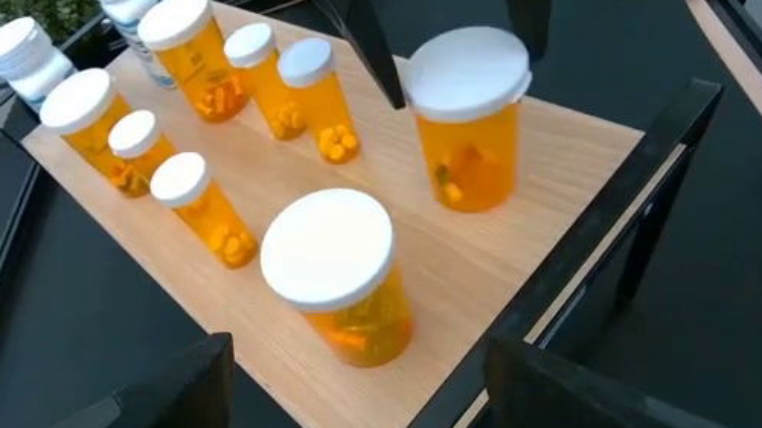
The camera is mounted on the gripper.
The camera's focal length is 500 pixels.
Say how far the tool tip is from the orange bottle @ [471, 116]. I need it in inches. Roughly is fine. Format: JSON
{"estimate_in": 4}
